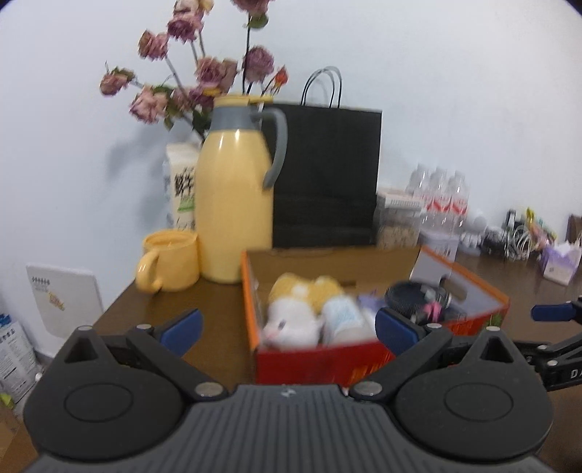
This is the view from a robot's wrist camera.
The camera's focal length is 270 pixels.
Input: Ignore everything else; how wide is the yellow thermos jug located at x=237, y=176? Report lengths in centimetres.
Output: 12.9 centimetres
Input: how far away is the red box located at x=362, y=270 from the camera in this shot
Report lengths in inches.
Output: 18.0 inches
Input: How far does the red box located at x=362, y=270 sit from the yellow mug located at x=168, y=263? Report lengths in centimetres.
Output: 32.1 centimetres
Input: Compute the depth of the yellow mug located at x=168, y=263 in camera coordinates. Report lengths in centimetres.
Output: 39.4 centimetres
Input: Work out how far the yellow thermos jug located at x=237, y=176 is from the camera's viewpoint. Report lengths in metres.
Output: 0.403 metres
